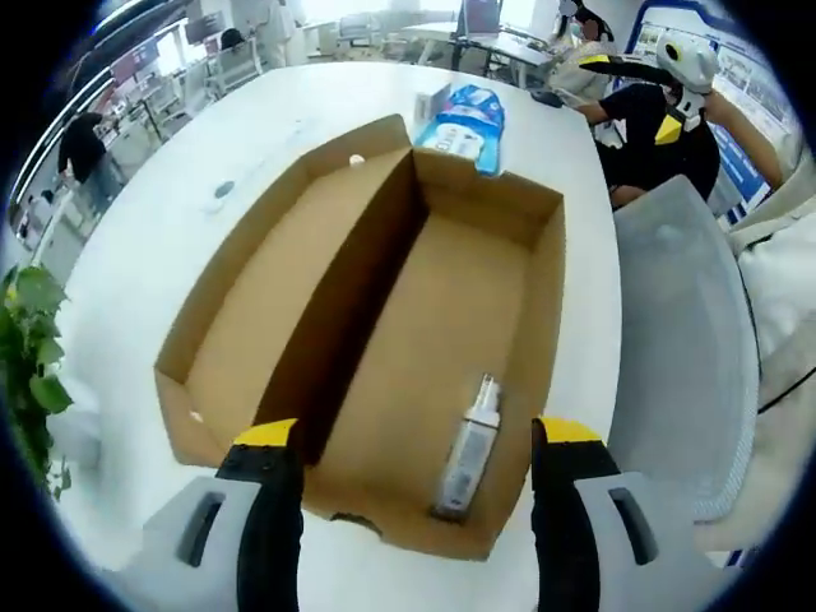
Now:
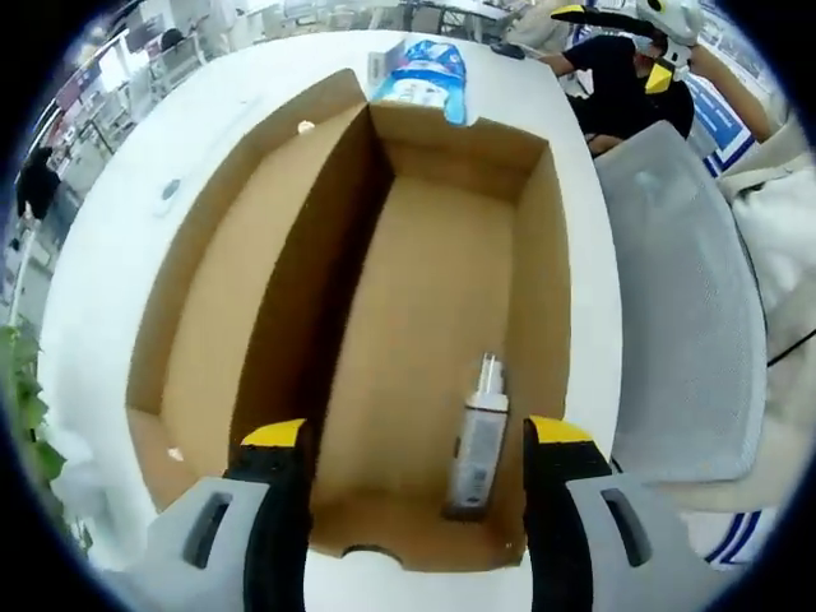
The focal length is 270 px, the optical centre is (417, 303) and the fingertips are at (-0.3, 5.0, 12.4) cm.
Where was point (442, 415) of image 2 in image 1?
[441, 423]
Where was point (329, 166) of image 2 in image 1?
[374, 201]
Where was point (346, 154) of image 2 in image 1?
[389, 191]
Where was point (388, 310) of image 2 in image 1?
[407, 329]
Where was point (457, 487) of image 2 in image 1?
[443, 489]
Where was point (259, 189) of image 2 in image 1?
[310, 207]
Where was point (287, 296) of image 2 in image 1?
[323, 311]
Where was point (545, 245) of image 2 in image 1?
[547, 287]
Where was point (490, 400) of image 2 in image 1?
[484, 416]
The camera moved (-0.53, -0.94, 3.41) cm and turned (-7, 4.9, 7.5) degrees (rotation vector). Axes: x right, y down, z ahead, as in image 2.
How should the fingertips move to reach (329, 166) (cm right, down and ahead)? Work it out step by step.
In image 1: (374, 201)
Lens distortion: too large to triangulate
Depth ≈ 14.9 cm
Right of the camera ≈ -5.6 cm
Down from the camera ≈ -8.7 cm
Offset = (right, down, depth) - fingertips = (-5.6, -8.7, 14.9) - (-0.3, 5.0, 12.4) = (-5.3, -13.7, 2.5) cm
Between the fingers? no
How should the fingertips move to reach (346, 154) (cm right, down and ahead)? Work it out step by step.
In image 1: (389, 191)
Lens distortion: too large to triangulate
Depth ≈ 16.6 cm
Right of the camera ≈ -5.1 cm
Down from the camera ≈ -10.5 cm
Offset = (right, down, depth) - fingertips = (-5.1, -10.5, 16.6) - (-0.3, 5.0, 12.4) = (-4.8, -15.5, 4.2) cm
Between the fingers? no
